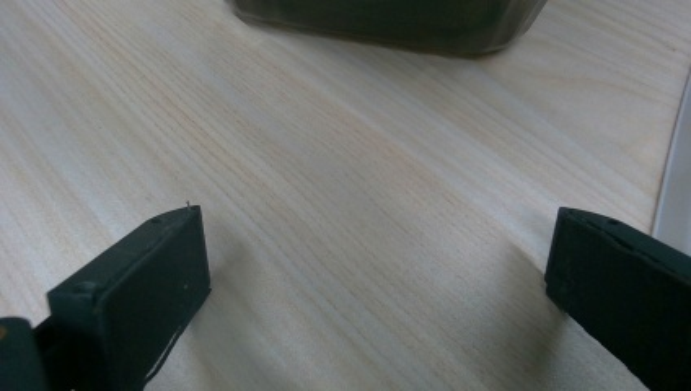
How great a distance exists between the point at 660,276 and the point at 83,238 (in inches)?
5.46

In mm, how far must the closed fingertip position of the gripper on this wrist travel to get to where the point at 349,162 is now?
19

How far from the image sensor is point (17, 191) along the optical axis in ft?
0.366

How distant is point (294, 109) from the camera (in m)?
0.126

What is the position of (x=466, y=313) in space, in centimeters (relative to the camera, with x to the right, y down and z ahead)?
(3.3, 3.2, 9.5)

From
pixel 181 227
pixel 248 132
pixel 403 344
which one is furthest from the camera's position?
pixel 248 132

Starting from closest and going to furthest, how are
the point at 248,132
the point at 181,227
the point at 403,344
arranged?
1. the point at 181,227
2. the point at 403,344
3. the point at 248,132

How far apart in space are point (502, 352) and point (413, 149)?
0.213 ft

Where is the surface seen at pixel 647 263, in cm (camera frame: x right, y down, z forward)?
(5.3, 1.2, 6.2)

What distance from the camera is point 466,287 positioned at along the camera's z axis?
98 millimetres

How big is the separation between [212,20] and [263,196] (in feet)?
0.287

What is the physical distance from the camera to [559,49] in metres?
0.139

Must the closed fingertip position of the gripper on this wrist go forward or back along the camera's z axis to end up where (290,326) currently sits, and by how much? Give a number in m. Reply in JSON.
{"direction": "back", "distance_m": 0.019}

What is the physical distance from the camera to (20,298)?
0.096 meters

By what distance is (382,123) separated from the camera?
0.123 meters

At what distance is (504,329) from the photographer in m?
0.093

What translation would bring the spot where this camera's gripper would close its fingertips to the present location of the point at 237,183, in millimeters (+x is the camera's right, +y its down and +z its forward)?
(-43, -10, 0)

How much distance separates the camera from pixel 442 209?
108 mm

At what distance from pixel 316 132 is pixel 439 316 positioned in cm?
7.0

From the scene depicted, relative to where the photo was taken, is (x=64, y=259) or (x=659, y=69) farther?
(x=659, y=69)

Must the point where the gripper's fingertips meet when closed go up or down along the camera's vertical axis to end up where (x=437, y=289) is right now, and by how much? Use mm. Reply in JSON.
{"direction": "down", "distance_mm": 19}

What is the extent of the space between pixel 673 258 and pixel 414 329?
56 mm

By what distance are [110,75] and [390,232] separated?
121mm

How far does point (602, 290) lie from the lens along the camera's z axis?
0.071 metres

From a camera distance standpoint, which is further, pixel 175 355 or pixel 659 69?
pixel 659 69

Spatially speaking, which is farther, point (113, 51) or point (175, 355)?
point (113, 51)

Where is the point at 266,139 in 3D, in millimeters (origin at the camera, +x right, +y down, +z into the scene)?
(-27, -19, 120)
